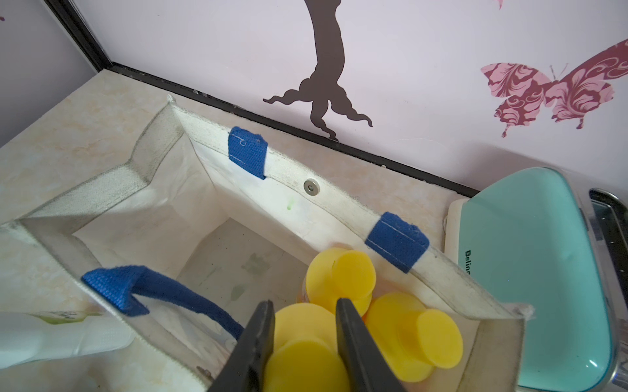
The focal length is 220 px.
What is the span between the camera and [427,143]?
0.468m

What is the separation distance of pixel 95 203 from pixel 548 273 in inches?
16.71

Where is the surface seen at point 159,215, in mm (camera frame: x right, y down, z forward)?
(-151, 26, 227)

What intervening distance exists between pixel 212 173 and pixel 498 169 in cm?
55.3

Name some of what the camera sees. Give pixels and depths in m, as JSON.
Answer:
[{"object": "toaster", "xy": [530, 254], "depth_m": 0.252}, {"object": "smooth yellow cap", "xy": [342, 278], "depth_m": 0.142}, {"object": "small shiny metal snap", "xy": [311, 187], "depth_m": 0.190}]

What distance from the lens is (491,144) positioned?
1.402 feet

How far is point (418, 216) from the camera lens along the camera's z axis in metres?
0.431

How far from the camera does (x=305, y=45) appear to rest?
397 millimetres

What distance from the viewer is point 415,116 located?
43.2 cm

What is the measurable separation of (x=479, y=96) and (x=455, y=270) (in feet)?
1.148

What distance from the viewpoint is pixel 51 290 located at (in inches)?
12.89

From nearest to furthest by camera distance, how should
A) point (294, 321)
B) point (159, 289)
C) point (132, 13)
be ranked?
point (294, 321) → point (159, 289) → point (132, 13)

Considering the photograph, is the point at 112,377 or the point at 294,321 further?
the point at 112,377

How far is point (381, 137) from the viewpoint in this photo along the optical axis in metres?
0.495

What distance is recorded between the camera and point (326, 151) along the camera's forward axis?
1.623 feet

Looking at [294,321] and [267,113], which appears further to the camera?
[267,113]

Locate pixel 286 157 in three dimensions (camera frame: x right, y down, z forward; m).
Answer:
(-0.016, -0.025, 0.188)

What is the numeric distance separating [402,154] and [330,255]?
40.5 cm
